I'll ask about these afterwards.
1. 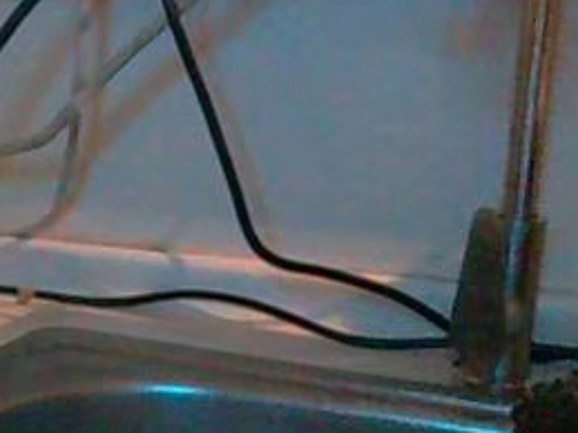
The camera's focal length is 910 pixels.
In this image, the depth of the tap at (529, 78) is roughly 42 centimeters.
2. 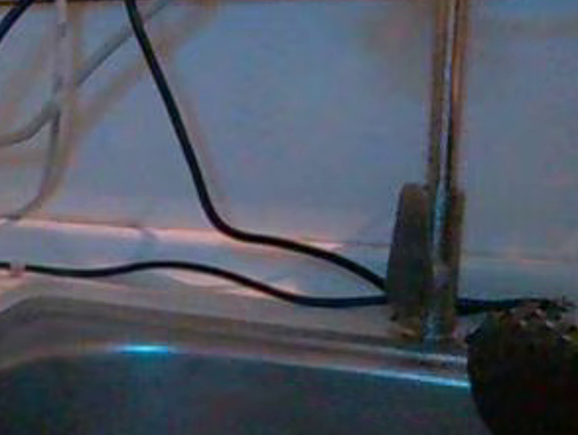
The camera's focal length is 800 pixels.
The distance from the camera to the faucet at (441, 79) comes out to 43 centimeters.
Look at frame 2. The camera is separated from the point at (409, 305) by 45 centimeters.
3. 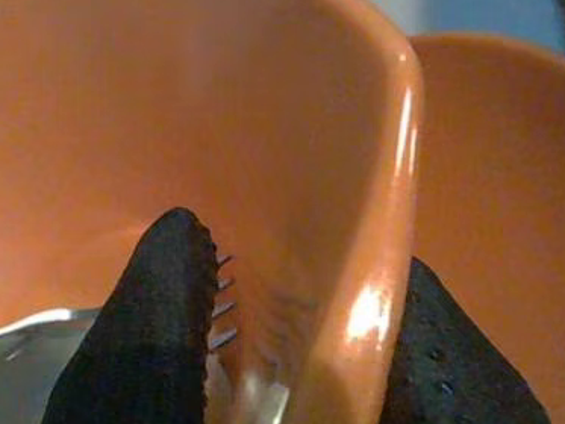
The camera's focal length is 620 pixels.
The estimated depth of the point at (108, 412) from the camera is 6 centimeters.
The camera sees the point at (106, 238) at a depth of 17 centimeters.
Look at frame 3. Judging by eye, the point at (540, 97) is 10 centimeters from the camera.
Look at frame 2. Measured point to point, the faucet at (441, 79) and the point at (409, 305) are 12 centimeters apart.
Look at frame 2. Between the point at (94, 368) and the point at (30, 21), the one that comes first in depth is the point at (94, 368).
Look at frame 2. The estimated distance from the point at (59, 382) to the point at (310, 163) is 20 centimeters.
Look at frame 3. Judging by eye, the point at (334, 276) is 7 centimeters from the camera.
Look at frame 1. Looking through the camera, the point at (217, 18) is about 51 centimeters away.
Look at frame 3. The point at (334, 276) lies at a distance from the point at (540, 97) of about 5 centimeters.
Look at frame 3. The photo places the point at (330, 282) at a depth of 7 centimeters.
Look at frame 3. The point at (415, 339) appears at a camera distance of 7 centimeters.
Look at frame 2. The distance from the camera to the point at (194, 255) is 54 centimeters.
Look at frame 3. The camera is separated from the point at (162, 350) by 7 centimeters.
